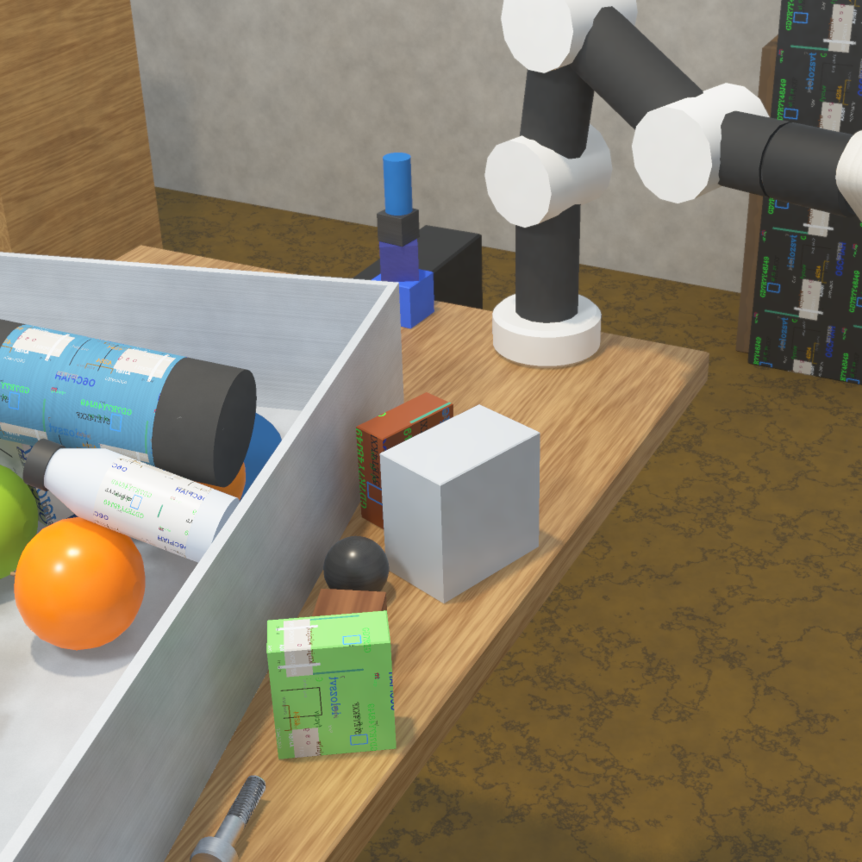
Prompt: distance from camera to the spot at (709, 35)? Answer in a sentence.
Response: Seen from the camera, the spot at (709, 35) lies at a depth of 3.23 meters.

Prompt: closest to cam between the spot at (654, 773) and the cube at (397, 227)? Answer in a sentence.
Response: In the depth comparison of the spot at (654, 773) and the cube at (397, 227), the closer one is the cube at (397, 227).

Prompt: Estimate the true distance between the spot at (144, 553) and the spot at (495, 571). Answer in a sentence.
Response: Taking depth into account, the spot at (144, 553) and the spot at (495, 571) are 0.24 meters apart.

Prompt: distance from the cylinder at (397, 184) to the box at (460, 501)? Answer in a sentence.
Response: Going straight from the cylinder at (397, 184) to the box at (460, 501) covers 0.43 meters.

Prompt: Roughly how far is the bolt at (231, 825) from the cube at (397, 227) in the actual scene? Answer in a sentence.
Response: The estimated distance from the cube at (397, 227) to the bolt at (231, 825) is 0.65 meters.

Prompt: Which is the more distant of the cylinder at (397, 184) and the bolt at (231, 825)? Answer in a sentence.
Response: Measured from the camera, the farther of the cylinder at (397, 184) and the bolt at (231, 825) is the cylinder.

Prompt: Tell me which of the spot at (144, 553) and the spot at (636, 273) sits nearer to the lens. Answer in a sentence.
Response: Of the spot at (144, 553) and the spot at (636, 273), the shallower in depth is the spot at (144, 553).

